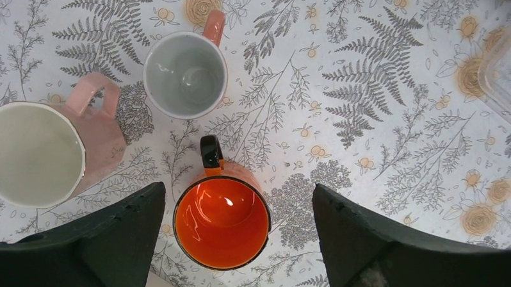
fingertips to the mug located at (50, 148) under 43cm? (Y/N) Y
Which way must you shift to be aligned with the black handle: left or right? Left
